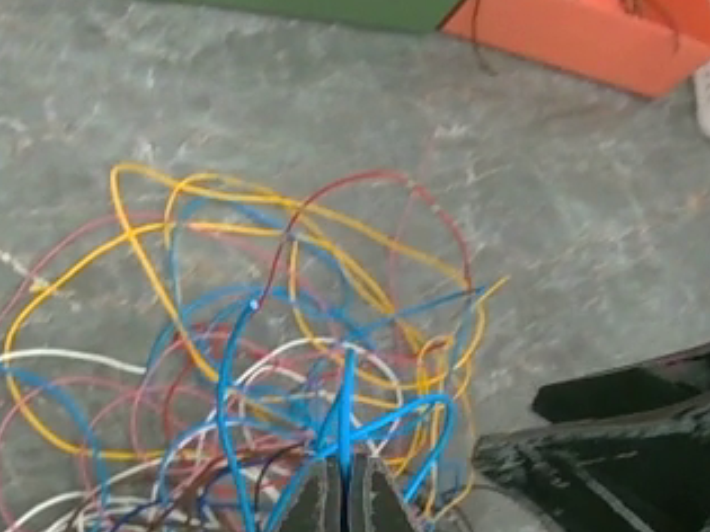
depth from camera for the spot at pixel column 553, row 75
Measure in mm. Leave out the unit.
605
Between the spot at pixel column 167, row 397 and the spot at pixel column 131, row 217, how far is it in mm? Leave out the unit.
87
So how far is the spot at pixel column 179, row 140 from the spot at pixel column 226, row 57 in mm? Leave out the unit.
62
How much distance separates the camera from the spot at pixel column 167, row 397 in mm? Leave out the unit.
375
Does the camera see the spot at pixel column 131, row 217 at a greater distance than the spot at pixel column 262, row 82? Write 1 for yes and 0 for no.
0
